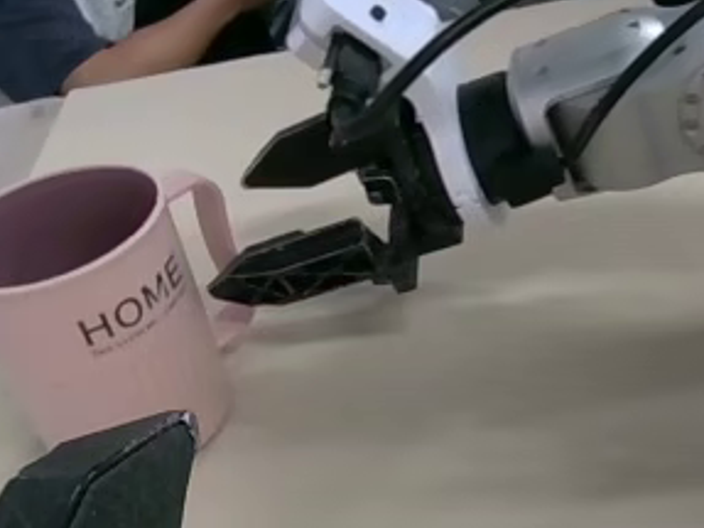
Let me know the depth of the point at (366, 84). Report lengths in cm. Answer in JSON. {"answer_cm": 36.4}
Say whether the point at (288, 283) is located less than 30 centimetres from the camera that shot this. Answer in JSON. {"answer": false}
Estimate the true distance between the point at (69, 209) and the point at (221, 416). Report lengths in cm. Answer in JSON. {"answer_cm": 9.8}
